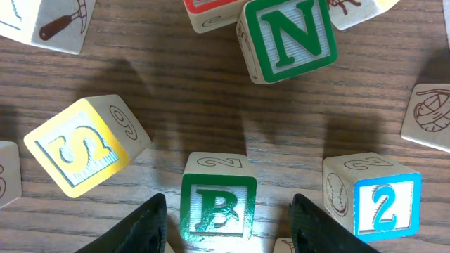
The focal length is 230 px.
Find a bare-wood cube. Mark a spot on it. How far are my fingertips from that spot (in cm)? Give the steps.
Where the fingertips would meet: pixel (224, 207), depth ≈ 9.5 cm
Bare-wood cube: pixel (10, 165), depth ≈ 10.9 cm
Ahead = object depth - fingertip depth = 10.9 - 9.5 = 1.4 cm
Right of the fingertips ≈ -10.4 cm
Down from the fingertips ≈ -1.5 cm
Total distance = √(ahead² + right² + down²) = √(1.4² + (-10.4)² + (-1.5)²) = 10.6 cm
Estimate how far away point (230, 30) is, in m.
0.110
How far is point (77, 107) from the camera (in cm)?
8.3
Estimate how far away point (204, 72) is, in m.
0.112
